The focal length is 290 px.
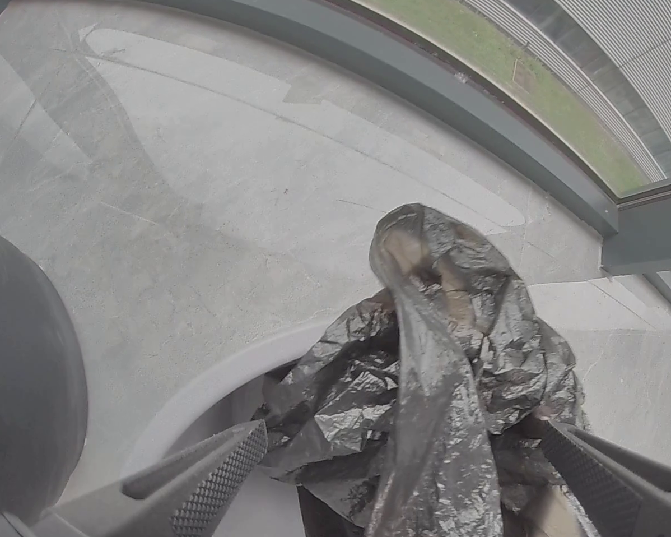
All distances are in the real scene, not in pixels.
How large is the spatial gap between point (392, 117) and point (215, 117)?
0.23 meters

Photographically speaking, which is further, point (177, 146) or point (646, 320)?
point (646, 320)

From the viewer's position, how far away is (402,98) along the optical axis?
1.279 feet

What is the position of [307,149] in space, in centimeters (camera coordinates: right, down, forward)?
(-3.8, -14.6, 35.3)

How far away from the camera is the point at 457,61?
362 millimetres

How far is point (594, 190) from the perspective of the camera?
1.389 feet

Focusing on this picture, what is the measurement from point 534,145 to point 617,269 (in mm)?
344

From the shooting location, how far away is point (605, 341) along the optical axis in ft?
1.47

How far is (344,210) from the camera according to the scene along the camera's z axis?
35.4 cm

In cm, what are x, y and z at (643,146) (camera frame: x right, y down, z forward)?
(52.4, -23.3, 30.8)

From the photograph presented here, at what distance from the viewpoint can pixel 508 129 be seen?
381 mm

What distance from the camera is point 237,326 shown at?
316 mm

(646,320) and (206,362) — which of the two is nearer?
(206,362)

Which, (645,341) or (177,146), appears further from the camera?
(645,341)

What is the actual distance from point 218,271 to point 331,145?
0.20m

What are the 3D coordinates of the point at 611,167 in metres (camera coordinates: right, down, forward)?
(0.522, -0.211, 0.390)

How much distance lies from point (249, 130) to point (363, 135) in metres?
0.14

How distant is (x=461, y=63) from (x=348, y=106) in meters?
0.19

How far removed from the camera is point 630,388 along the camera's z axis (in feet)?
1.53

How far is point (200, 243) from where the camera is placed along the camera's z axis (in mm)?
318

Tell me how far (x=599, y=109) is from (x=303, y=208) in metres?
0.49
